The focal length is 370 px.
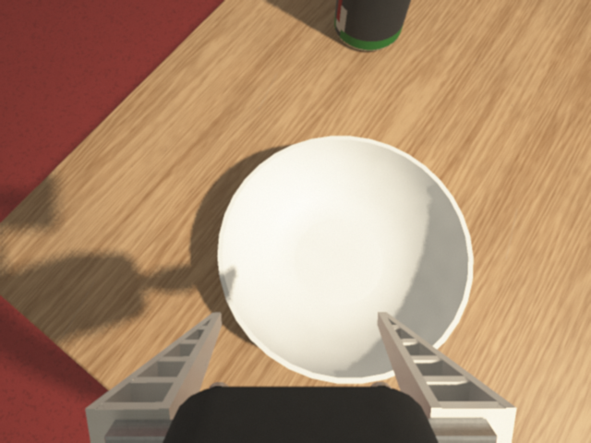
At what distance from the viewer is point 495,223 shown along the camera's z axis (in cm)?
29.6

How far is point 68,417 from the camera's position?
1077 millimetres

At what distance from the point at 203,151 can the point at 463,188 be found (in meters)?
0.222

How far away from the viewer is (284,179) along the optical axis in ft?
0.933

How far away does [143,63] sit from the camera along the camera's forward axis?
1.494 meters

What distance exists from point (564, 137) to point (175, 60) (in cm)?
36.0

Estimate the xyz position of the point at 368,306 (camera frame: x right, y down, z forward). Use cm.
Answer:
(5.4, 6.3, 27.2)

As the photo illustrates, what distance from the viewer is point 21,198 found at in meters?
1.306

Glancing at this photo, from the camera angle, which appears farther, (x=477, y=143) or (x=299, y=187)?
(x=477, y=143)

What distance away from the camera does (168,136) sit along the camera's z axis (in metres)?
0.327

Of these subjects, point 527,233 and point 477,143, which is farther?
point 477,143

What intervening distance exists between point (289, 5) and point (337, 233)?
24.7cm

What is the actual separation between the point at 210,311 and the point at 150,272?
0.057m

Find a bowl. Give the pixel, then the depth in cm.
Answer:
(343,256), 28.5 cm

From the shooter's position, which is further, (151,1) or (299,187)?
(151,1)

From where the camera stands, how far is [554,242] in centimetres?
29.1

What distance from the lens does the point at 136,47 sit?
1521 millimetres

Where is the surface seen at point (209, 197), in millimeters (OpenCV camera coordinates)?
(-72, -20, 307)
